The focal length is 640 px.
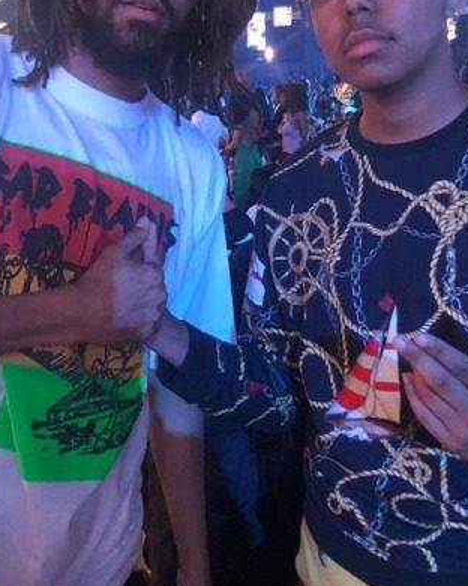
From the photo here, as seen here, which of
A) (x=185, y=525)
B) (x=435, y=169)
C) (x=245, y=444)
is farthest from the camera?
(x=245, y=444)

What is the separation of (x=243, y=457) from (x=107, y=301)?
1155 millimetres

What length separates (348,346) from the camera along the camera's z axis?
1.33 m

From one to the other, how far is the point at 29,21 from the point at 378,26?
744mm

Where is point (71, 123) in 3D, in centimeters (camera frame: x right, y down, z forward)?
(-33, -34, 129)

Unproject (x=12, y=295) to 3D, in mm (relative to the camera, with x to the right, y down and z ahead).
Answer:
(-372, 3, 1089)

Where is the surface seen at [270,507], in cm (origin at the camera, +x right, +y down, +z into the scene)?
(13, 74, 229)

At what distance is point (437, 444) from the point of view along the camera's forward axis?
4.11 feet

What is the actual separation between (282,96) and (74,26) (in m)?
5.22

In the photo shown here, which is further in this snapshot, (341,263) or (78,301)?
(341,263)

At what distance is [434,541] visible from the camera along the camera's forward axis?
1.26m

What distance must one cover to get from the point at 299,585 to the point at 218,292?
742 millimetres

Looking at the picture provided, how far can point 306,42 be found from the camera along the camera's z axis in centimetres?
2732

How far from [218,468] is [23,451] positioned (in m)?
0.97

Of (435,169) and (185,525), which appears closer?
(435,169)

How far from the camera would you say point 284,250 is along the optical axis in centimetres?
146

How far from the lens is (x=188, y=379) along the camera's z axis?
1.30 metres

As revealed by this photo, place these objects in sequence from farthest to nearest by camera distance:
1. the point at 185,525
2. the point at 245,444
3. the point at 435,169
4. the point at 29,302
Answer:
the point at 245,444, the point at 185,525, the point at 435,169, the point at 29,302

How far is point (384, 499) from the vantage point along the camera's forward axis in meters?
1.29

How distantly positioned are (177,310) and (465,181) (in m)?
0.70

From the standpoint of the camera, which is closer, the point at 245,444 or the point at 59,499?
the point at 59,499

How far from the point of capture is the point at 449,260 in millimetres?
1210

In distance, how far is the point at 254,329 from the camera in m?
1.51
